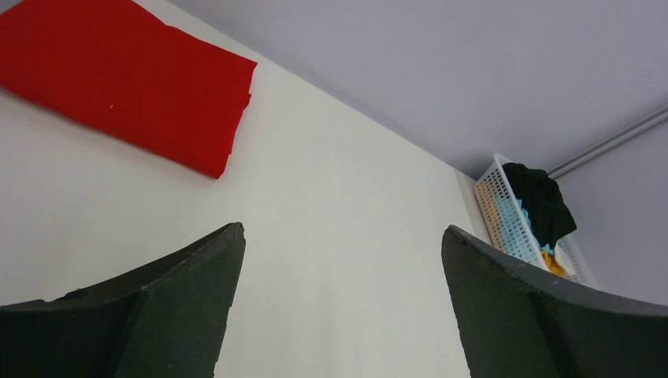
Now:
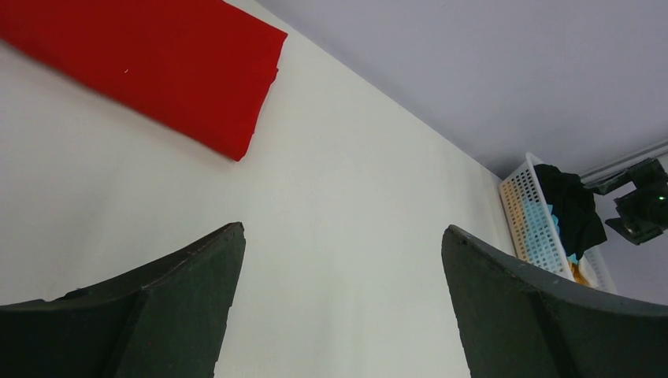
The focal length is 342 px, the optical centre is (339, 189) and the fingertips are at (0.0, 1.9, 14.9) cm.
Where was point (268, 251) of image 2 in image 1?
[257, 256]
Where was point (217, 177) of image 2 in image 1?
[197, 193]
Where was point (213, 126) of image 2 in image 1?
[192, 148]
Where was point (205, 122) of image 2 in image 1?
[184, 145]
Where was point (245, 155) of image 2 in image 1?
[224, 172]
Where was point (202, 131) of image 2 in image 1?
[182, 154]
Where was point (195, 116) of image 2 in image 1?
[175, 140]
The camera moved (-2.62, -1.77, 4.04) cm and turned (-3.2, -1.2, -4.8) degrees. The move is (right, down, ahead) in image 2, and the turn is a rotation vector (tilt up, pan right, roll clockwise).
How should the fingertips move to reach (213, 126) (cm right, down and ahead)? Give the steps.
Match in image 1: (192, 148)
Lens distortion: small
Corrected for the turn = (192, 148) rotated by (3.2, 1.2, 4.8) degrees = (204, 117)
Disparity in x = 204 - 213 = -9 px, too small to triangulate
Depth by eye: about 36.1 cm
Right of the camera = (x - centre x) * depth / focal length = (213 - 339) * 36.1 / 342 = -13.3 cm
Down from the camera = (y - centre y) * depth / focal length = (126 - 189) * 36.1 / 342 = -6.7 cm
Offset = (right, down, depth) - fingertips = (-13.3, -6.7, 36.1) - (0.0, 1.9, 14.9) = (-13.3, -8.6, 21.2) cm
Would closing now pinch that exact spot? no
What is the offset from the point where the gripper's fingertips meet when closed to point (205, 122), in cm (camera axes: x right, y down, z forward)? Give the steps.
Match in image 1: (184, 145)
Lens distortion: small
Corrected for the turn = (184, 145) rotated by (3.2, 1.2, 4.8) degrees = (196, 113)
Disparity in x = 196 - 205 = -9 px, too small to triangulate
Depth by eye: about 35.7 cm
Right of the camera: about -14.2 cm
Down from the camera: about -7.0 cm
Offset = (right, down, depth) - fingertips = (-14.2, -7.0, 35.7) - (0.0, 1.9, 14.9) = (-14.2, -8.9, 20.8) cm
Would closing now pinch that exact spot? no
